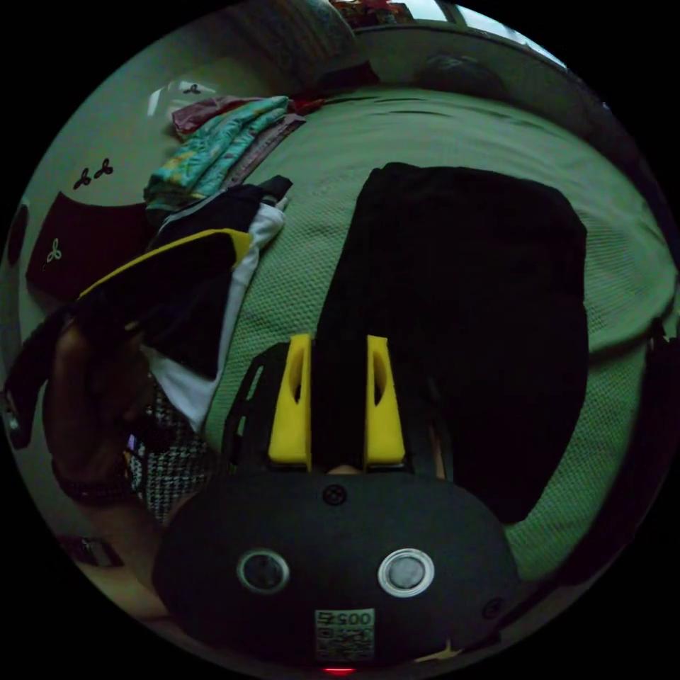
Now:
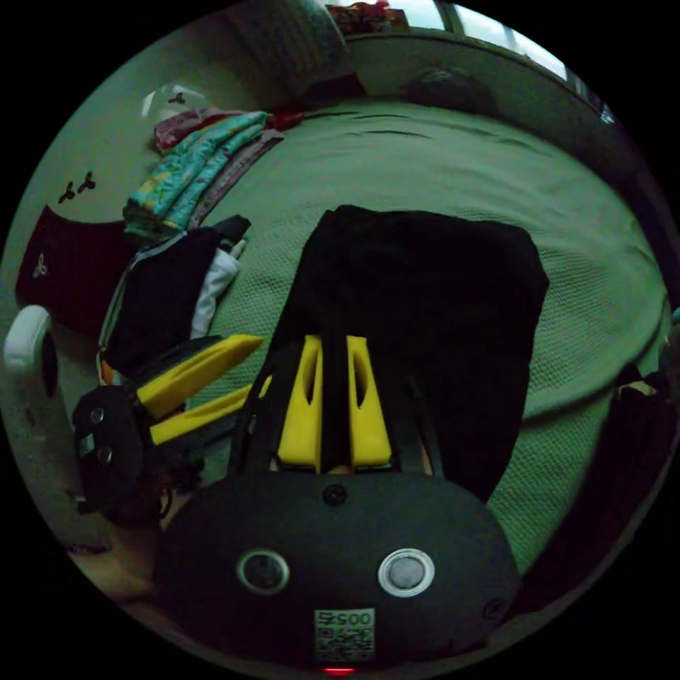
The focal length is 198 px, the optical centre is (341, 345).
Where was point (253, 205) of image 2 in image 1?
[290, 172]
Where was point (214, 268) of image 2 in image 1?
[260, 219]
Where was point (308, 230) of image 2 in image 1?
[357, 185]
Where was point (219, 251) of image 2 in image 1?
[262, 204]
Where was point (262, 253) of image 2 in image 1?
[309, 207]
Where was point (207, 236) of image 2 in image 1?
[250, 189]
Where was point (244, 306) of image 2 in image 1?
[294, 253]
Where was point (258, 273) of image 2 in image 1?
[308, 223]
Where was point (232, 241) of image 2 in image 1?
[276, 198]
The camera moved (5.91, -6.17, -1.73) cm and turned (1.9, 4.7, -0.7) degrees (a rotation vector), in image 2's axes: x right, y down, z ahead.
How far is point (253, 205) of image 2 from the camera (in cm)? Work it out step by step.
Match in image 1: (290, 172)
Lens distortion: too large to triangulate
Depth ≈ 36.6 cm
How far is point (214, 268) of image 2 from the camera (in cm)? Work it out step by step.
Match in image 1: (260, 219)
Lens distortion: too large to triangulate
Depth ≈ 26.1 cm
